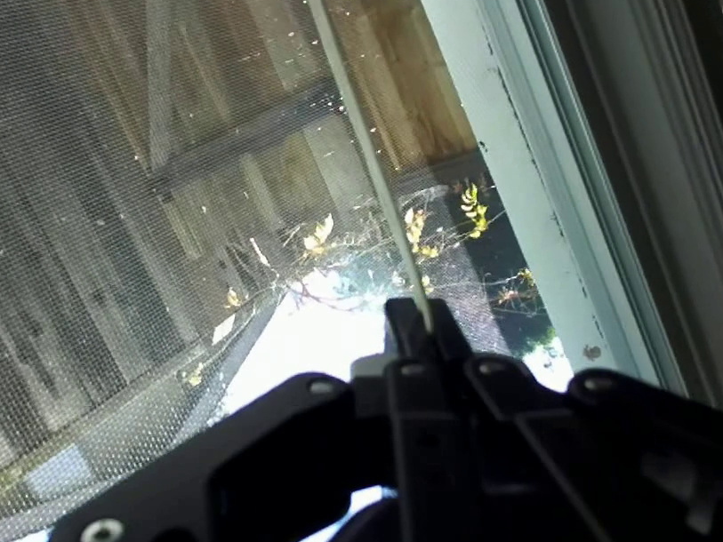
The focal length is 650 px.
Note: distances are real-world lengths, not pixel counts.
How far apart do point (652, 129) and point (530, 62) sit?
10.2cm

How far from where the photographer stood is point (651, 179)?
493 mm

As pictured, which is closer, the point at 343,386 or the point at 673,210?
the point at 343,386

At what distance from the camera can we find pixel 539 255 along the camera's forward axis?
22.60 inches

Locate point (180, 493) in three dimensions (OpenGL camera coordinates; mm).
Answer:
(-26, -32, -91)

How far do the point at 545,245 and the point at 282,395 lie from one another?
0.480 meters

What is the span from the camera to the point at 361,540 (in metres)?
0.087

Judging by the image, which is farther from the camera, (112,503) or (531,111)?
(531,111)

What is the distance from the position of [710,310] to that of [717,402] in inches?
2.84

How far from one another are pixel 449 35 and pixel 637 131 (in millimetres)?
159

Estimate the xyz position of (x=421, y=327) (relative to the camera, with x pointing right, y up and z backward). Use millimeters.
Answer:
(13, -13, -151)

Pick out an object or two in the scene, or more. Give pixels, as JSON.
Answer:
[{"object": "thin pale cord", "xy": [357, 115]}]

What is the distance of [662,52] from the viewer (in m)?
0.464

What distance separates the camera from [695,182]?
19.31 inches

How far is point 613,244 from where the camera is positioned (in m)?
0.487

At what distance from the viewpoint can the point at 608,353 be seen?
575 mm

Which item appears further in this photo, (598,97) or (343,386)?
(598,97)

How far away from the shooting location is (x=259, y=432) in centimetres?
10.5
